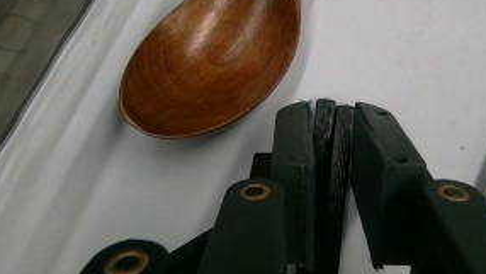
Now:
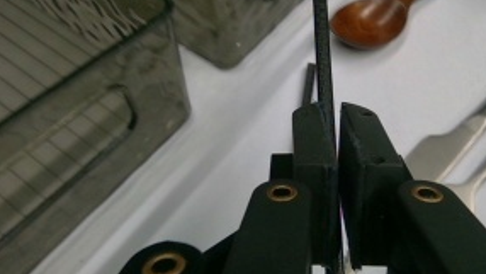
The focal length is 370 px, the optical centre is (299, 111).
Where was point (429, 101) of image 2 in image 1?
hidden
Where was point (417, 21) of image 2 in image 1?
[324, 1]
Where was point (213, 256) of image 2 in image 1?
on the gripper
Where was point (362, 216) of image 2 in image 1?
on the gripper
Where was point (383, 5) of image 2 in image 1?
out of view
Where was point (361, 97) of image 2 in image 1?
hidden
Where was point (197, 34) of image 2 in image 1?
out of view
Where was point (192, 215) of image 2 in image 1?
out of view
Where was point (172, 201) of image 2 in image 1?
out of view
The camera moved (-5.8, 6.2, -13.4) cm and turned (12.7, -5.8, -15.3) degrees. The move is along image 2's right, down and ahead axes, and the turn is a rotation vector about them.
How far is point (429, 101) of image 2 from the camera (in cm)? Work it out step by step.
Same point in image 1: hidden, so can't triangulate
Estimated depth: about 23.3 cm
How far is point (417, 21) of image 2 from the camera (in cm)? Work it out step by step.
Same point in image 1: (324, 1)
Lens distortion: small
Without the rotation = (324, 1) rotated by (-12.7, 5.8, 15.3) degrees = (377, 99)
Parallax in y = 99 - 21 = 78 px
Pixels from centre = 99 - 111 = -12 px
Depth = (focal length * move down - pixels from centre * move ahead) / parallax = (370 * 6.2 - (-12) * (-13.4)) / 78 = (2294 - 160.8) / 78 = 2133.2 / 78 = 27.3 cm
